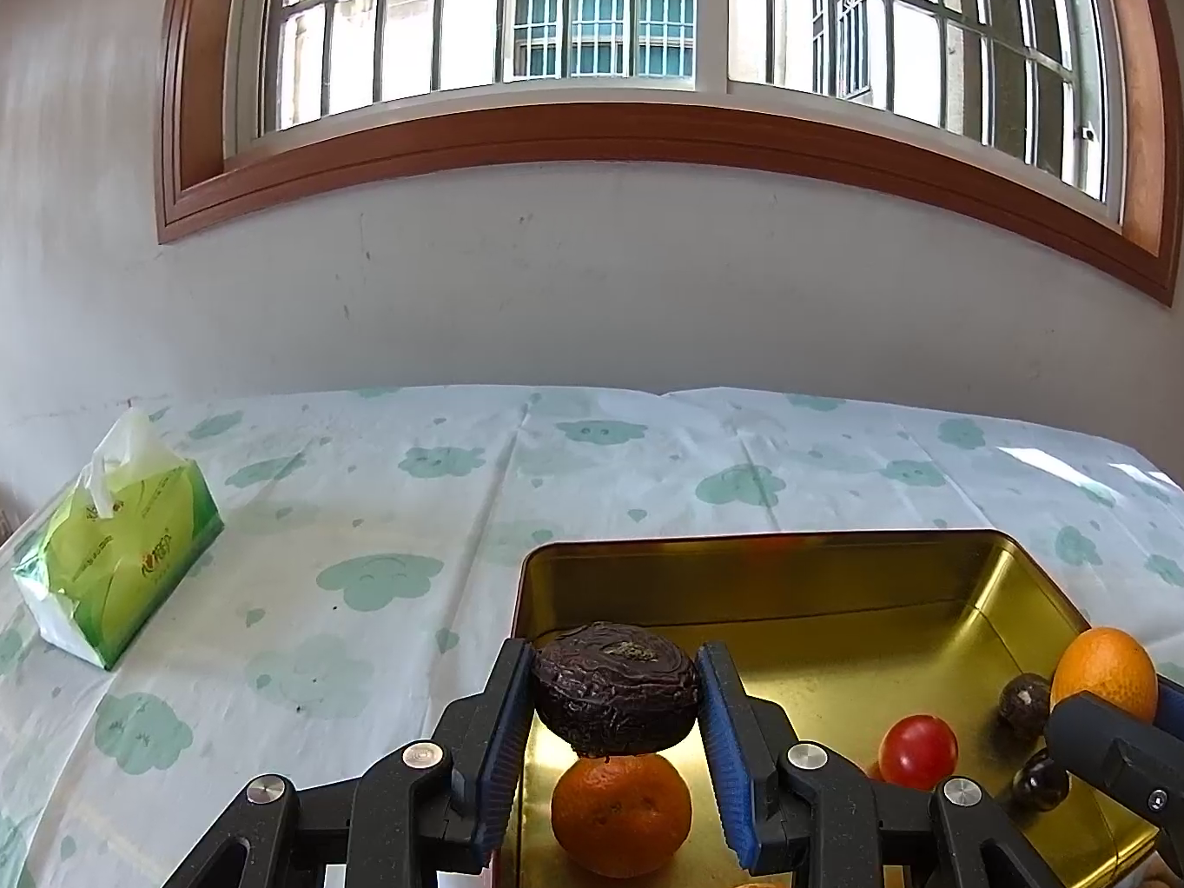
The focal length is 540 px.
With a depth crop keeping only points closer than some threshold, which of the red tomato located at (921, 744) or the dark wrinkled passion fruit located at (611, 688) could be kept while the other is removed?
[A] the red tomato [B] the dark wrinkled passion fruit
[B]
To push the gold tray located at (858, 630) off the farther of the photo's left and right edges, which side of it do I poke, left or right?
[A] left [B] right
[B]
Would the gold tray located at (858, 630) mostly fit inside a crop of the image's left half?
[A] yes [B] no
[B]
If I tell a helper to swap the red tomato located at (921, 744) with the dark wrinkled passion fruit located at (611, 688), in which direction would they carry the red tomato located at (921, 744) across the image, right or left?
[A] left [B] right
[A]
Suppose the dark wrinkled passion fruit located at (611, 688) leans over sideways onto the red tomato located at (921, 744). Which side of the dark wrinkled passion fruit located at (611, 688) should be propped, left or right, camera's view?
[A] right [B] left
[A]
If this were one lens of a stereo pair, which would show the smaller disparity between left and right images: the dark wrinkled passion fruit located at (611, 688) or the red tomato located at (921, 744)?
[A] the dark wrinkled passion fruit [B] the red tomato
[B]
